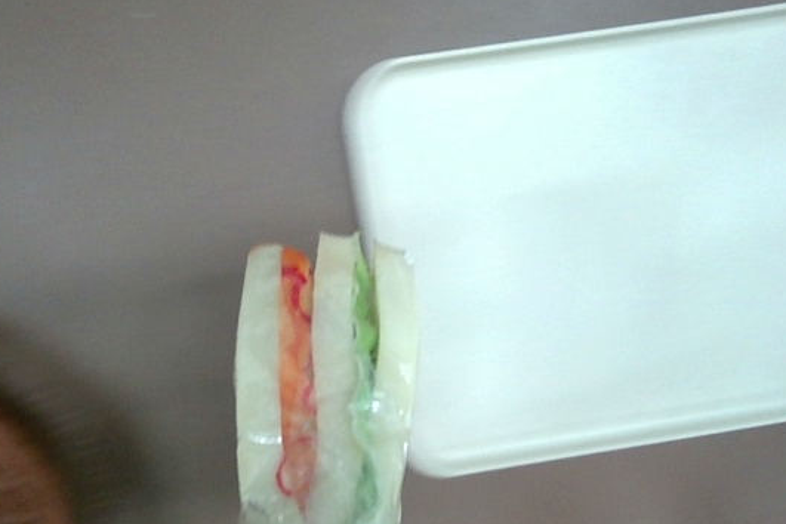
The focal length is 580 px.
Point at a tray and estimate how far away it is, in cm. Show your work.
Position in the image: (626, 242)
Opposite edges: (606, 30), (665, 442)
Size in the image = sqrt((665 - 606)^2 + (442 - 30)^2) = 416 px
Real size: about 27.6 cm
Distance from the camera = focal length * real size / size in the image = 580 * 27.6 / 416 = 38.5 cm
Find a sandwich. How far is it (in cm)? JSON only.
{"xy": [324, 447], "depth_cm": 12.5}
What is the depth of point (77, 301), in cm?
35.6
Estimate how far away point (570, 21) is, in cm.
33.3
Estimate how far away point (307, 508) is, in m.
0.119
